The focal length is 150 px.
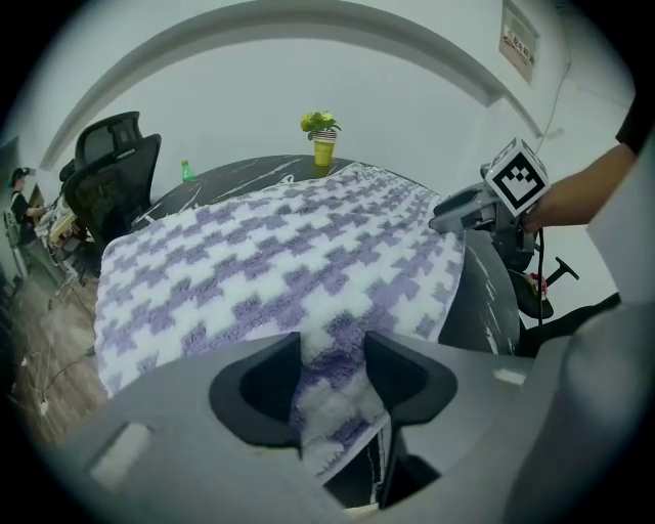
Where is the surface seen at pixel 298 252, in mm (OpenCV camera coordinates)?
(-34, -5, 161)

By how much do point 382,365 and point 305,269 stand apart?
0.102 meters

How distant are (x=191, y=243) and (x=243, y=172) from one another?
0.998 ft

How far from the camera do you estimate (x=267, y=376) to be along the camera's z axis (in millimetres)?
58

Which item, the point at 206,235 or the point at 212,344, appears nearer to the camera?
the point at 212,344

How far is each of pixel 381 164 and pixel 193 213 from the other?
3.234 ft

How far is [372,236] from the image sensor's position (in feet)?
0.643

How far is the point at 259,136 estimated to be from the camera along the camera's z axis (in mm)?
674

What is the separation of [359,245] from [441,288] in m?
0.107

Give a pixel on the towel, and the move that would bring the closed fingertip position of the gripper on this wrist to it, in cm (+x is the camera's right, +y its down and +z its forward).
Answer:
(275, 256), offset (-6.4, -5.4, 4.3)

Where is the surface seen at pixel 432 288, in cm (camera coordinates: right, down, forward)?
(11.0, 3.4, 14.8)

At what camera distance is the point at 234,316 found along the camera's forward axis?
0.104 metres

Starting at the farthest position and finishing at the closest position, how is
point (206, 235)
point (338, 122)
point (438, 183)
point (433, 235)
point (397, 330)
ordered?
point (438, 183)
point (338, 122)
point (433, 235)
point (206, 235)
point (397, 330)

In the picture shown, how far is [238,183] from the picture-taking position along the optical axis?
298mm

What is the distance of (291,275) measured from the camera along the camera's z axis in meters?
0.139

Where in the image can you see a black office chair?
(107, 173)

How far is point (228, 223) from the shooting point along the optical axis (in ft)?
0.590

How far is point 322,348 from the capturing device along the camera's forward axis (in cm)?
9.9

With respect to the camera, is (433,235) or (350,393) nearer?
(350,393)
